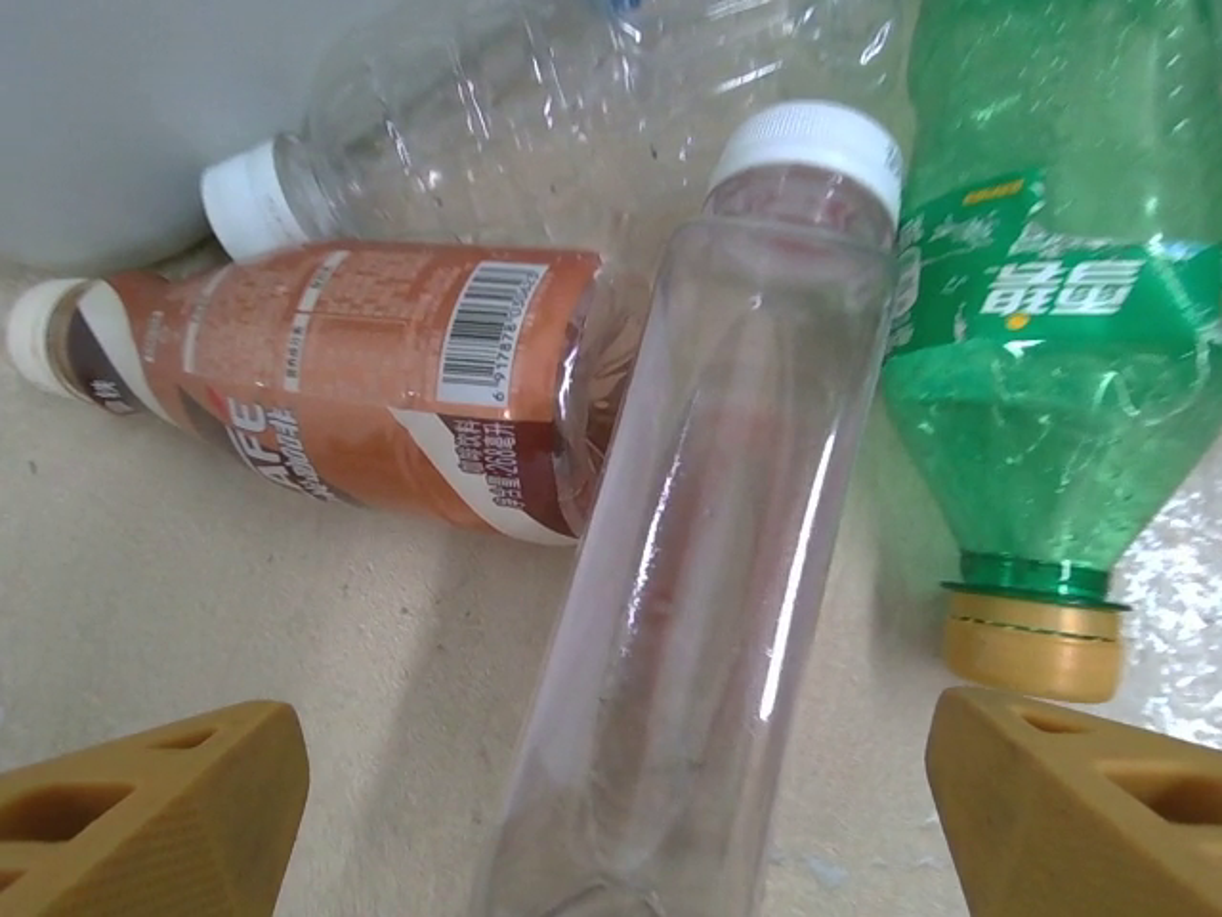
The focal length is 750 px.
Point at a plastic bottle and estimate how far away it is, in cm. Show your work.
Position in the image: (638, 810)
Edges: (600, 494), (827, 561)
Size in the image = sqrt((827 - 600)^2 + (561 - 494)^2) = 237 px
Actual size: about 3.8 cm
Distance from the camera = focal length * actual size / size in the image = 750 * 3.8 / 237 = 12.0 cm
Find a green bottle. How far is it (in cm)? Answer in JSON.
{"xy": [1054, 371], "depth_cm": 12.9}
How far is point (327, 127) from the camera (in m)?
0.185
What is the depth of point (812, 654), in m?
0.163
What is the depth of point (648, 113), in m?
0.171
